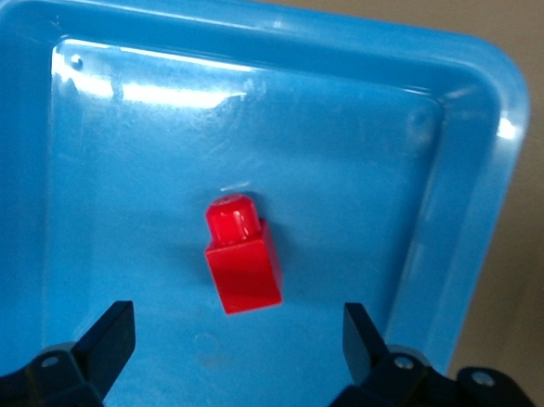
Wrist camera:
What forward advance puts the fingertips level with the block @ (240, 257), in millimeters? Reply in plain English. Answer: Along the gripper's pointing direction, the block @ (240, 257) lies ahead of the fingertips by 21 mm.
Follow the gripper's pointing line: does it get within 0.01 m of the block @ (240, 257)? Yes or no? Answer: No
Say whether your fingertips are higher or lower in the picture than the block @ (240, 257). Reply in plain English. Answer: In the picture, the fingertips appear lower than the block @ (240, 257).
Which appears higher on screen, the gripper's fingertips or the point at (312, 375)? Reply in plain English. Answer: The gripper's fingertips are higher in the photo.
